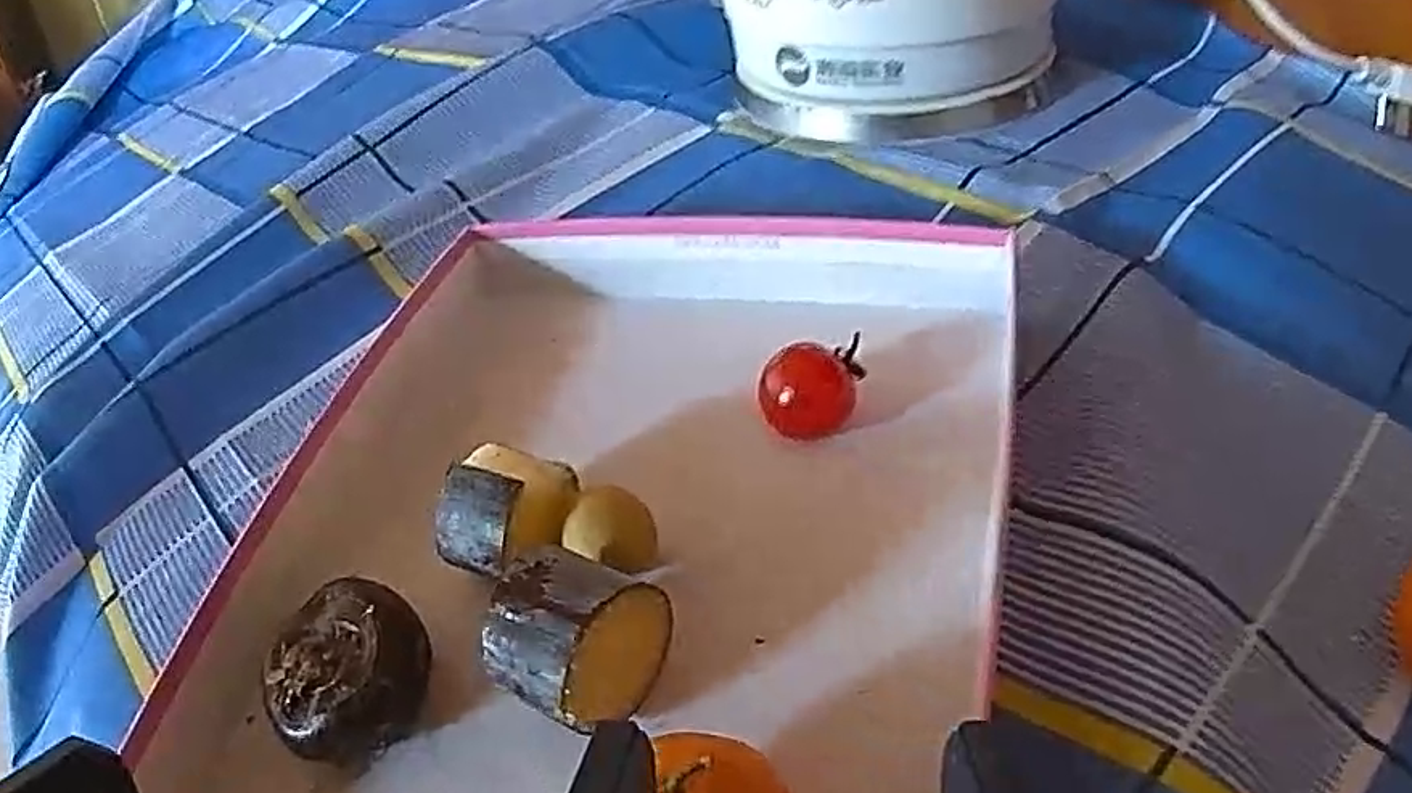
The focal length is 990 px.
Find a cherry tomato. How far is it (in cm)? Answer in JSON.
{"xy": [803, 394], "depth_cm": 25.9}
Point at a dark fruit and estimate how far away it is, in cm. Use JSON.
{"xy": [348, 669], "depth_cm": 20.4}
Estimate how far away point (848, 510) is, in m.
0.25
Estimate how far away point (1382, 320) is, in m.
0.29
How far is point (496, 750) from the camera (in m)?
0.21
